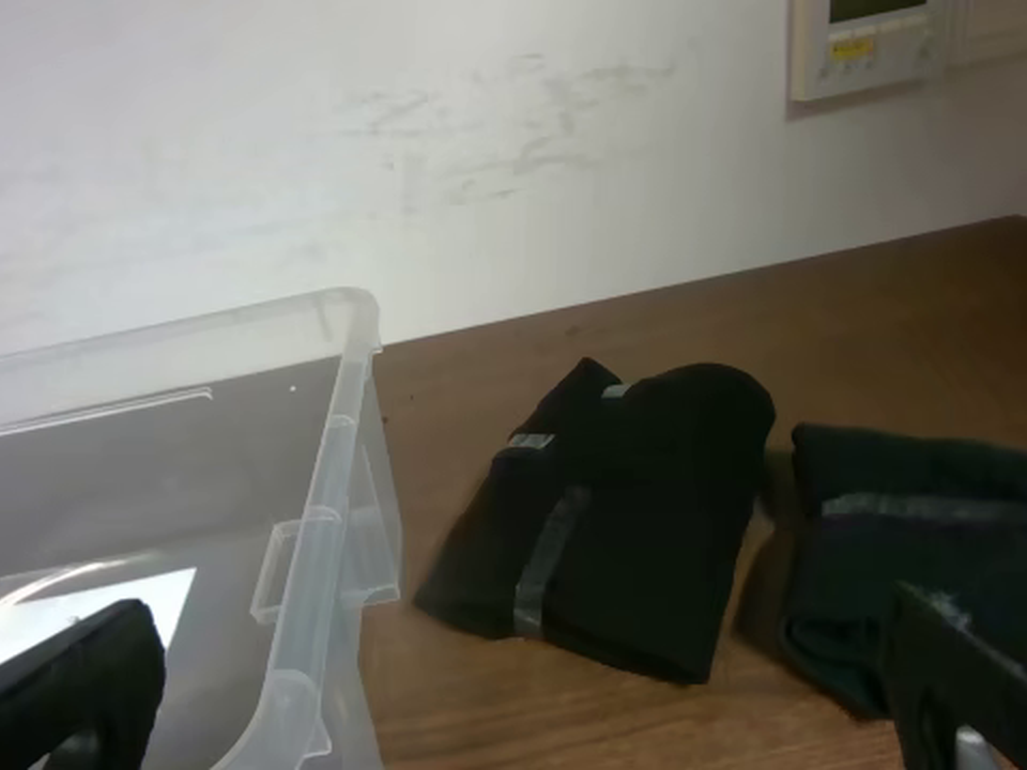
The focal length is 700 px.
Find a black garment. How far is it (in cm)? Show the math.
Pixel: (651, 463)
Opposite edges: (491, 471), (742, 537)
Apparent size = √((742 - 491)² + (537 - 471)²) = 260 px
Actual size ≈ 12.5 cm
Distance = focal length × actual size / apparent size = 700 × 12.5 / 260 = 33.7 cm
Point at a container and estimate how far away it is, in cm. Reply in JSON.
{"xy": [146, 463], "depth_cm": 38.5}
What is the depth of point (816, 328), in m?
0.525
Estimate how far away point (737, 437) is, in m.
0.359
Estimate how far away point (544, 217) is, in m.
0.599
